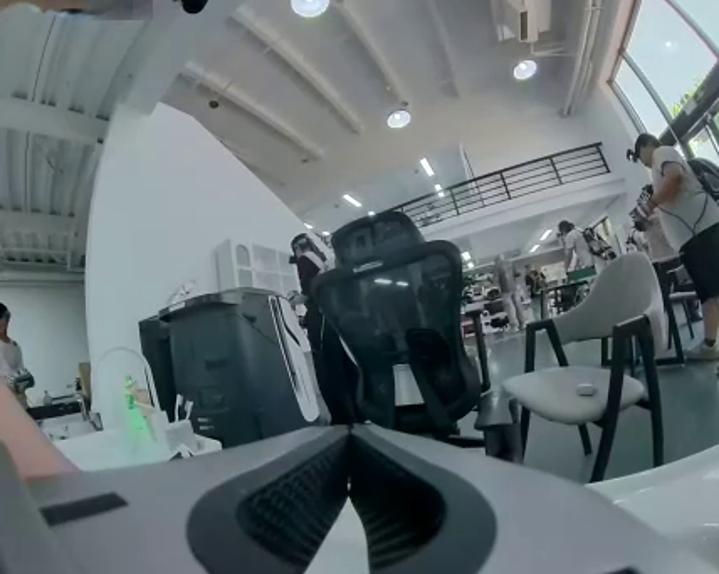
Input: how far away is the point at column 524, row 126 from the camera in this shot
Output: 448.8 cm or so.
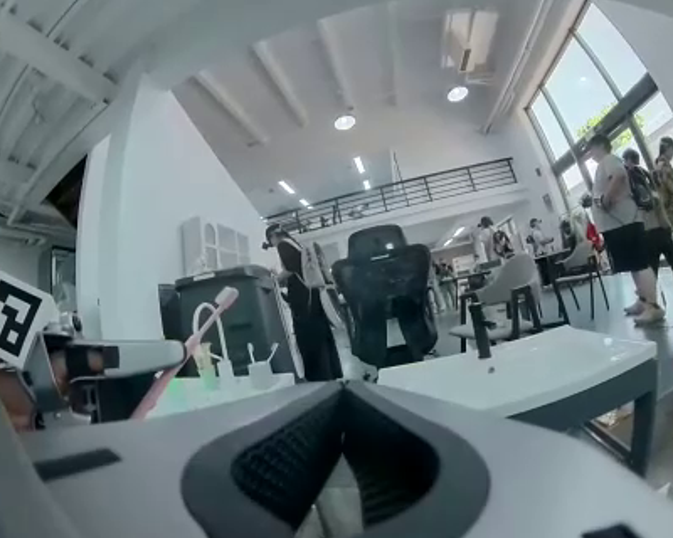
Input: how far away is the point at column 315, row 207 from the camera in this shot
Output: 656.3 cm or so.
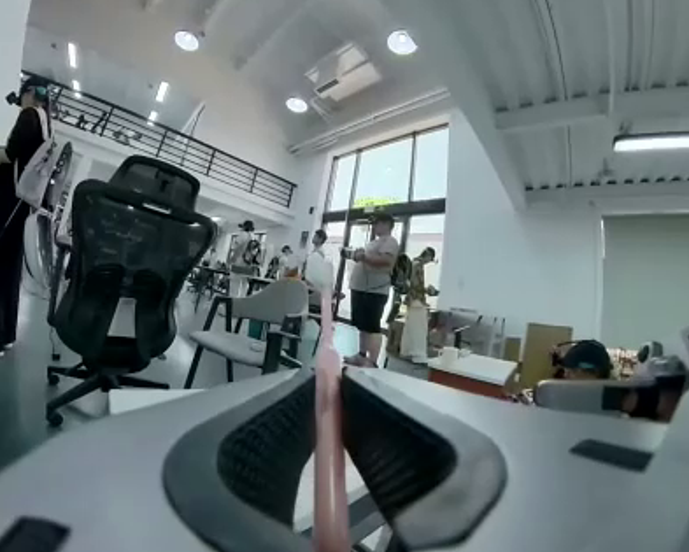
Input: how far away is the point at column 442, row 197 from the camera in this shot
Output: 444.3 cm or so.
